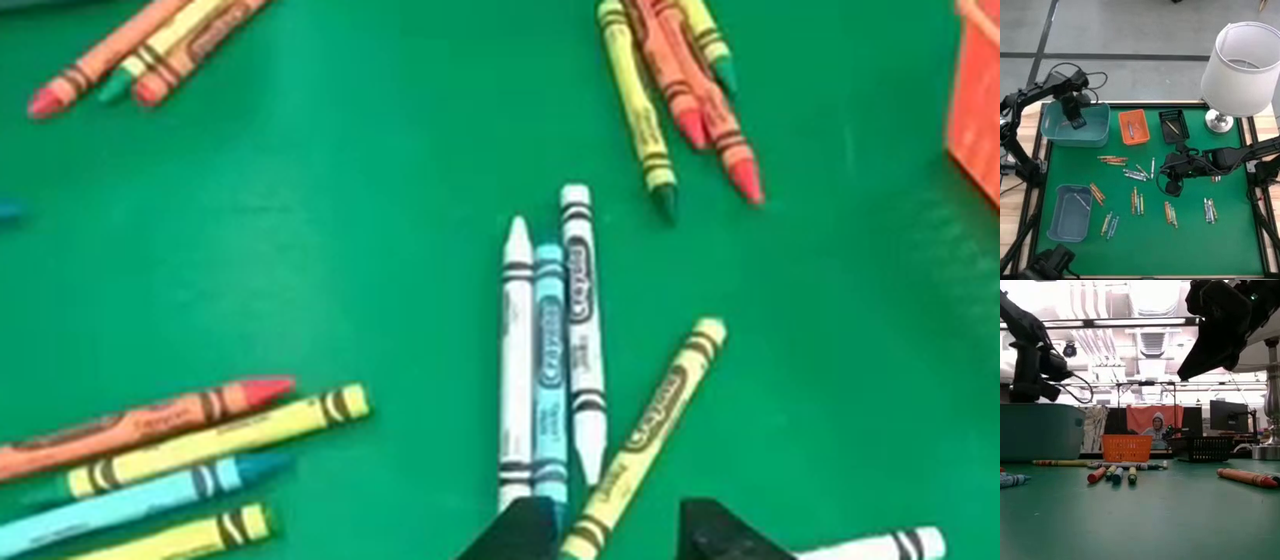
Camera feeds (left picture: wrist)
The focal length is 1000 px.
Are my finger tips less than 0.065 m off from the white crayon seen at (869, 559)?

No

